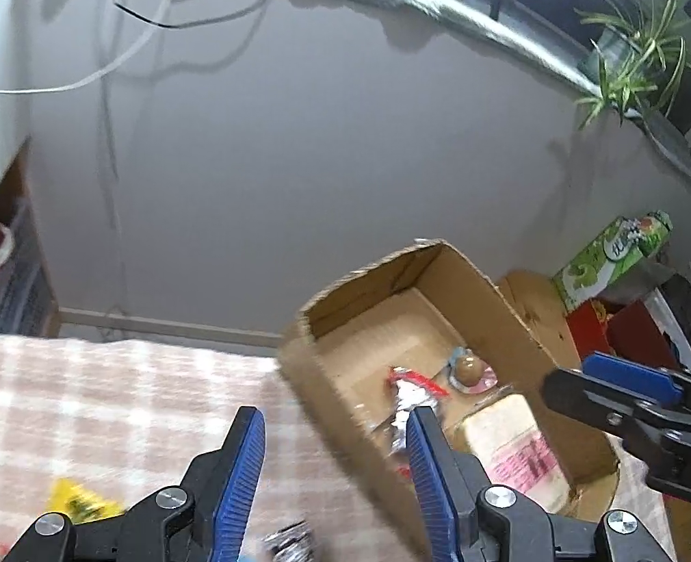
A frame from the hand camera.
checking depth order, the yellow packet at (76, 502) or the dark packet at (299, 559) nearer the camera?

yellow packet

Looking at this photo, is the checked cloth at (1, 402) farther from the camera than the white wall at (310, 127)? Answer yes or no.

No

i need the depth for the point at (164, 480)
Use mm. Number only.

214

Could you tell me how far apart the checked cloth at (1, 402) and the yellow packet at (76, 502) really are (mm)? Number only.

84

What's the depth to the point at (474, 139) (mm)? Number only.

615

